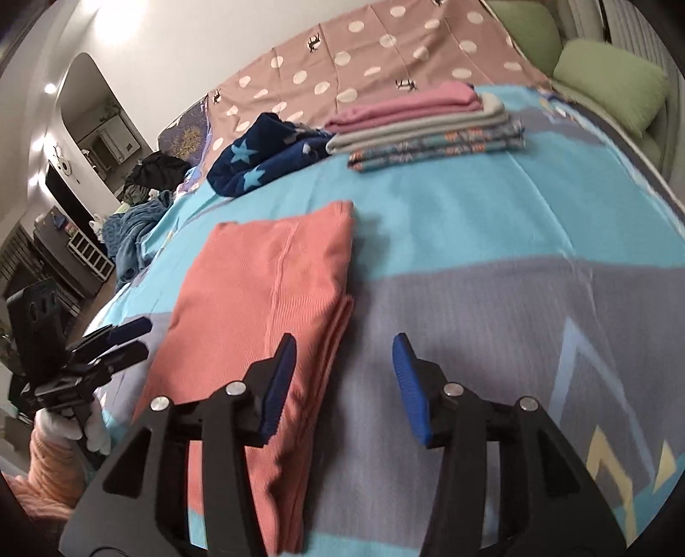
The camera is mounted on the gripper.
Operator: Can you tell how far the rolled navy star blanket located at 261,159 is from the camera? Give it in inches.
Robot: I'd say 17.0in.
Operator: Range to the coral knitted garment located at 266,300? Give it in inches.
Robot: Somewhere near 7.6in.
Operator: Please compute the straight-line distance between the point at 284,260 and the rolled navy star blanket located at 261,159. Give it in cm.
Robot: approx 31.3cm
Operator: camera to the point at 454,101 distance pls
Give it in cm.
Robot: 24.3cm.
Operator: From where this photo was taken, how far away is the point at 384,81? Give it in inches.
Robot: It's 28.2in away.
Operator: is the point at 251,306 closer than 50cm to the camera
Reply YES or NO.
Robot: YES
